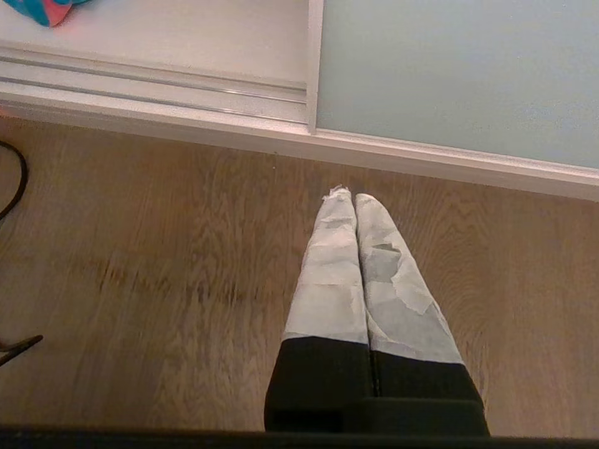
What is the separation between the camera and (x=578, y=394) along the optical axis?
0.637m

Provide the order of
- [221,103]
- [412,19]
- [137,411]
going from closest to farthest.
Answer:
[412,19] < [137,411] < [221,103]

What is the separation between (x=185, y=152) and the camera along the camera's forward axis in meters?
0.764

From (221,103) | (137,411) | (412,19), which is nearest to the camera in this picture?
(412,19)

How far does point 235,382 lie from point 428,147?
19.69 inches

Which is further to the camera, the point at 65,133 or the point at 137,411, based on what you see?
the point at 65,133

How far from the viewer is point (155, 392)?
0.636 m

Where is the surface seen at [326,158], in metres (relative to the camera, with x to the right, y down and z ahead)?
(0.052, -0.123, 0.753)

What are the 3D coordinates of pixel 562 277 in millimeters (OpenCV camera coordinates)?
(472, 95, 698)

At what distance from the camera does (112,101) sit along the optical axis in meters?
0.713

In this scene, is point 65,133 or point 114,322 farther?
point 65,133

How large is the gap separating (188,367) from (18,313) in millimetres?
296

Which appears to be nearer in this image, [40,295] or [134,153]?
[40,295]

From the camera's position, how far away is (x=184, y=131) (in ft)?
2.445

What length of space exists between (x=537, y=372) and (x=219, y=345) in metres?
0.526

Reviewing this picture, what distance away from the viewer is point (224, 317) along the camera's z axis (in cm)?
67.3

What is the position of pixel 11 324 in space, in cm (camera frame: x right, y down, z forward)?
(-46.7, 16.3, 66.7)

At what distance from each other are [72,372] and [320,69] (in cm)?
59.8

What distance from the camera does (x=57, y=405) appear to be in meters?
0.631

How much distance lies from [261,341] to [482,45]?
52.6 cm

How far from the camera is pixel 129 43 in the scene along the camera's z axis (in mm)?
739

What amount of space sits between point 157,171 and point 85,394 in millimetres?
387

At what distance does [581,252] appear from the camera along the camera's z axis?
712 mm
